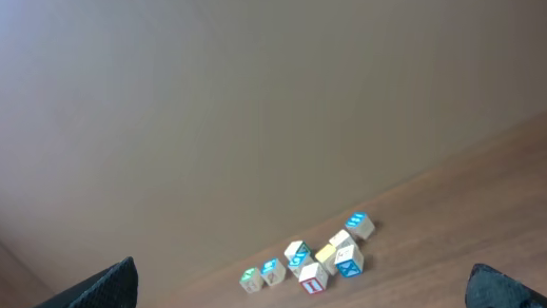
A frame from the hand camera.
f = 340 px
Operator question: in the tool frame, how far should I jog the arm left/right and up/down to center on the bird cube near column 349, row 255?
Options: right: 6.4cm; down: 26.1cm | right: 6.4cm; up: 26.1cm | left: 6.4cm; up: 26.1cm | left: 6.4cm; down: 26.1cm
right: 6.4cm; down: 26.1cm

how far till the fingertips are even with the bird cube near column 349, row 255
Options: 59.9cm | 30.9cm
30.9cm

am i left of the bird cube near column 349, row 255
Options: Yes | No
Yes

